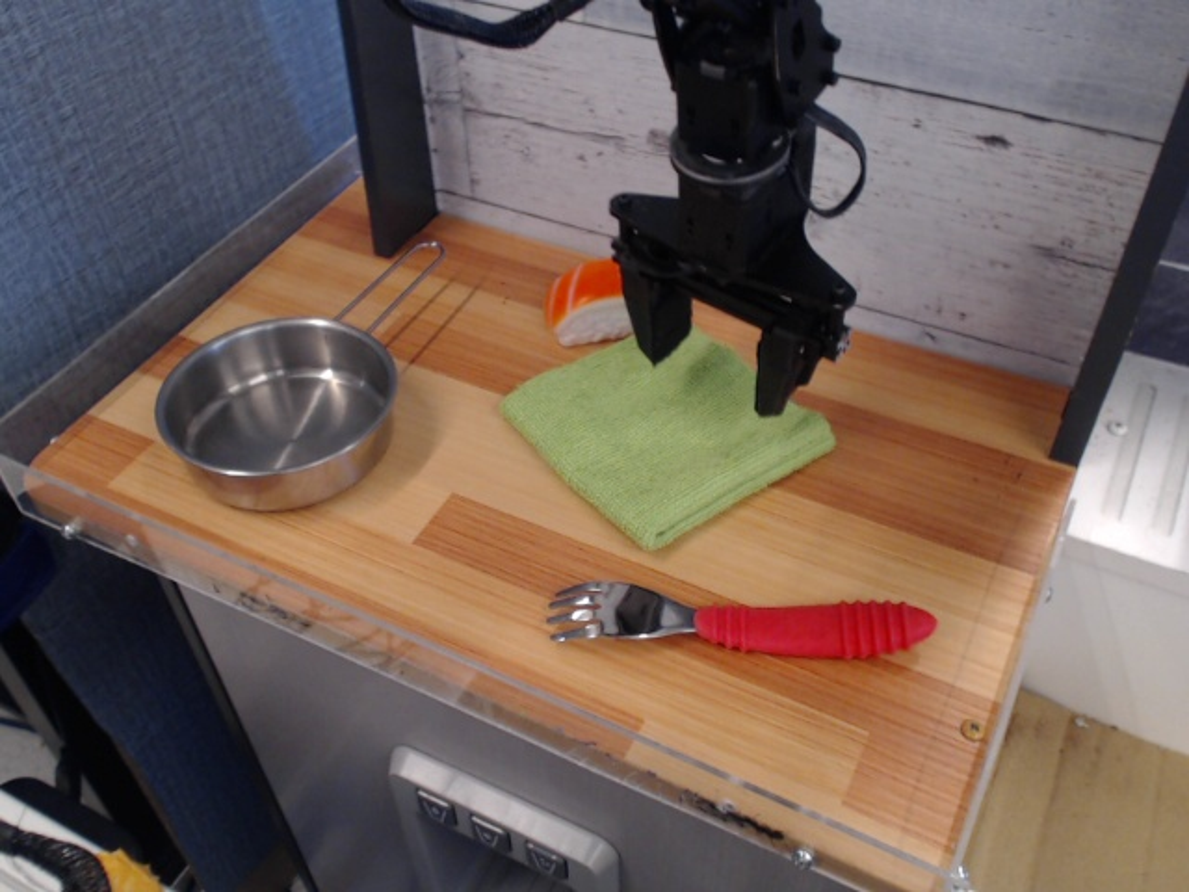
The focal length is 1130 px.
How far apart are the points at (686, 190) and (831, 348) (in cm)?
7.7
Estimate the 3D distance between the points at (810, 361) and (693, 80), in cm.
12.7
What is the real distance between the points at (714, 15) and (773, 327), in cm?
12.2
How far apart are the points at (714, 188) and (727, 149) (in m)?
0.017
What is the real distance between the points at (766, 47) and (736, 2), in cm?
4.0
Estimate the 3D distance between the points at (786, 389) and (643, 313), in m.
0.066
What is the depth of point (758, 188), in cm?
38.2
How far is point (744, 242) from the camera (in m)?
0.393
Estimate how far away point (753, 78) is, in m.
0.346
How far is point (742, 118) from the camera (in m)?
0.357
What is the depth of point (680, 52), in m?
0.355
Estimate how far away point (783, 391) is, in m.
0.425
